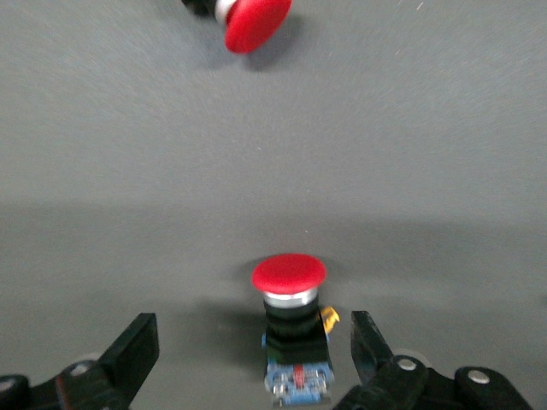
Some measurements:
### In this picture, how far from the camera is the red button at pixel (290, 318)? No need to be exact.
Around 171 millimetres.

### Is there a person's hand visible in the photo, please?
No, there isn't.

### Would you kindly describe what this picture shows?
Two red mushroom-head push buttons are on a plain grey surface, one of them partly cut off at the top, with black gripper jaws visible at the bottom corners.

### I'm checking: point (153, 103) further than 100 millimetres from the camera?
yes

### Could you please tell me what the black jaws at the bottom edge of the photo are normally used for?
Gripping and holding objects

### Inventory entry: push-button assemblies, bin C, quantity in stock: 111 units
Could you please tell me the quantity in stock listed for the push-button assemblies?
The listed quantity in stock is 111 units.

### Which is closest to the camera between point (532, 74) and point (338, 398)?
Pretty sure it's point (532, 74).

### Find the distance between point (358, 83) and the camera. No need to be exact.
Looks like 168 millimetres.

